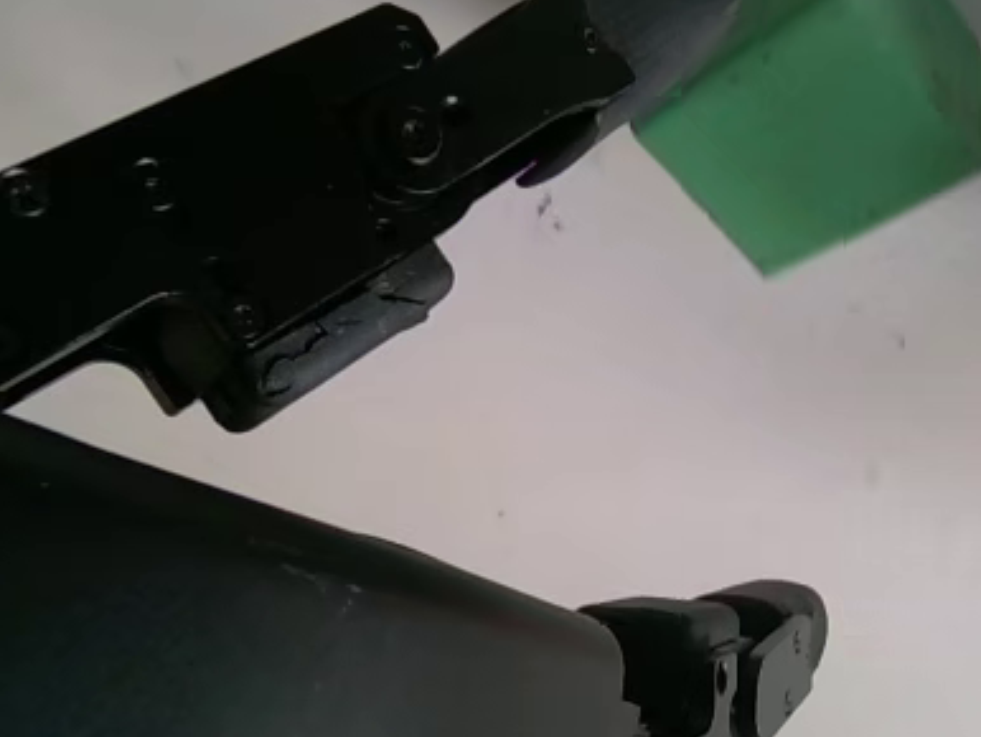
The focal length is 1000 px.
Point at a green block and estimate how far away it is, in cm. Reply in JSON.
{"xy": [837, 113], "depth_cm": 18.0}
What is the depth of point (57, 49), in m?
0.292
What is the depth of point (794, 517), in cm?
33.5
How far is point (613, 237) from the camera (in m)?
0.275
